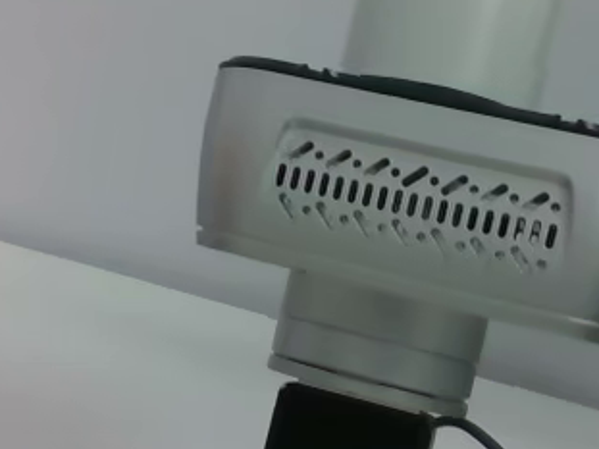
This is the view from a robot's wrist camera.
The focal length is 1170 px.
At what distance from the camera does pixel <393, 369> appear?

It's roughly 310 mm from the lens.

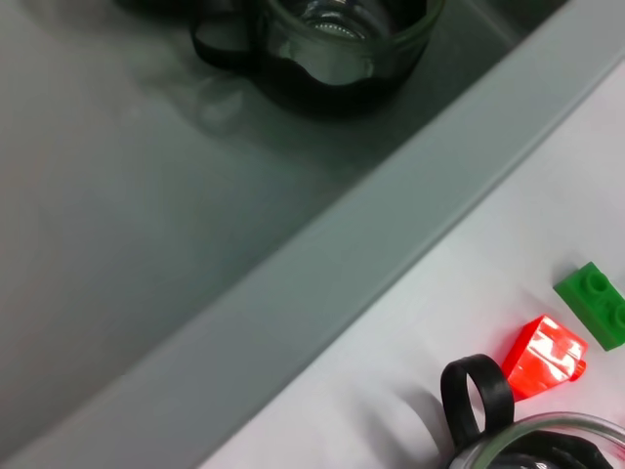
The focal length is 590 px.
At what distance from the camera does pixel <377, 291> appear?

It's roughly 62 mm from the lens.

